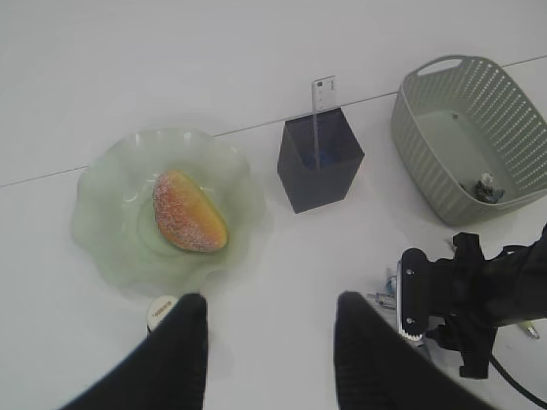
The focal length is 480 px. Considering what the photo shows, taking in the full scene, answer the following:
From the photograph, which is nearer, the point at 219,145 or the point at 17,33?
the point at 219,145

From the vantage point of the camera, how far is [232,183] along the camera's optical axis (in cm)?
60.8

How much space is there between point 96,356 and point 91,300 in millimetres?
64

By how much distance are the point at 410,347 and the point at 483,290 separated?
38.2 cm

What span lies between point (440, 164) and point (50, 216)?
47.8 centimetres

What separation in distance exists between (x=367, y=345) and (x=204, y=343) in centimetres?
4.3

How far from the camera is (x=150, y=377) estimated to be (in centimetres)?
8.1

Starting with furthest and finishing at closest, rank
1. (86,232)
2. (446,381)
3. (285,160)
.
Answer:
(285,160)
(86,232)
(446,381)

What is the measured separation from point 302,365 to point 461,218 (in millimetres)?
265

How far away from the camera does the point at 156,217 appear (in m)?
0.570

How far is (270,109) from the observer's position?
70.2 centimetres

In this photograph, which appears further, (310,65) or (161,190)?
(310,65)

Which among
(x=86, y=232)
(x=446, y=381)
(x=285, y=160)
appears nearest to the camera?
(x=446, y=381)

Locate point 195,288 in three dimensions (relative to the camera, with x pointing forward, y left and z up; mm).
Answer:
(553, 90, -96)

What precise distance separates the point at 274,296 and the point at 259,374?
89 millimetres

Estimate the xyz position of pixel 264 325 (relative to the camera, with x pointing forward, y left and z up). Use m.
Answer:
(0.560, 0.011, -0.139)

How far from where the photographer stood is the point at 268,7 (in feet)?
2.607

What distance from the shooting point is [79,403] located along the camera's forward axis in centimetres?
7.3

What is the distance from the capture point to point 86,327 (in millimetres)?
543

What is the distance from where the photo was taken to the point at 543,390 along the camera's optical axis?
0.551m

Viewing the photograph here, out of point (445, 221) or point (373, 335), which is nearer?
point (373, 335)

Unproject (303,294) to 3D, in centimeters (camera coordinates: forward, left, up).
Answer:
(57.9, -3.6, -10.7)

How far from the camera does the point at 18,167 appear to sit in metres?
0.628
